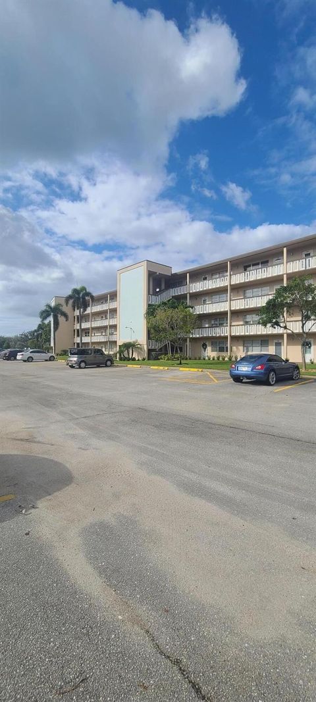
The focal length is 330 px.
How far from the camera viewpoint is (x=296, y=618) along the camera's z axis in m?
2.17

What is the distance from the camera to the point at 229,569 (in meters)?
2.62

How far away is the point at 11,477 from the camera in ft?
14.9

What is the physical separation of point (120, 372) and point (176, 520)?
20.3m

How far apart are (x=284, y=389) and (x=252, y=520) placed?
36.8 feet

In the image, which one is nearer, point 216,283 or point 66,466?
point 66,466

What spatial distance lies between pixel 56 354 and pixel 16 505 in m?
60.1

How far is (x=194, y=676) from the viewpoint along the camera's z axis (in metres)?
1.78

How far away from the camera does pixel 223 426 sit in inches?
292

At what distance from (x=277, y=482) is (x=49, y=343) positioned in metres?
68.6

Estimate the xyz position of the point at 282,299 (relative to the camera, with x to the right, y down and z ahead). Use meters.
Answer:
(7.67, -3.17, 20.42)

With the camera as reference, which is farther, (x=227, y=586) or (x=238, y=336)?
(x=238, y=336)

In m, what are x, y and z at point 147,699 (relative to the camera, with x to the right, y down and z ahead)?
(-0.05, 1.75, 1.66)

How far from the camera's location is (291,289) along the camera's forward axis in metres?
20.0

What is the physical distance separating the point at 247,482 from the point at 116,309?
154 ft

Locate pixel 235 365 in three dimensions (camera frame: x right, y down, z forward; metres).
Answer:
(3.65, 0.68, 15.61)

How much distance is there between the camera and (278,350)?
30562 mm

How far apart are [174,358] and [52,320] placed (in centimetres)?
3174

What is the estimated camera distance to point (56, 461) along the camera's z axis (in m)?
5.16

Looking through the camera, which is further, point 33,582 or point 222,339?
point 222,339

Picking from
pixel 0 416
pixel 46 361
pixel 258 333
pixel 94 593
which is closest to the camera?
pixel 94 593

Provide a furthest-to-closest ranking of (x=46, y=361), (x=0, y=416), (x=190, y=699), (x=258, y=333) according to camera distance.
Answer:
(x=46, y=361) > (x=258, y=333) > (x=0, y=416) > (x=190, y=699)

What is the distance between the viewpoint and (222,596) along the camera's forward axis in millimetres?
2354
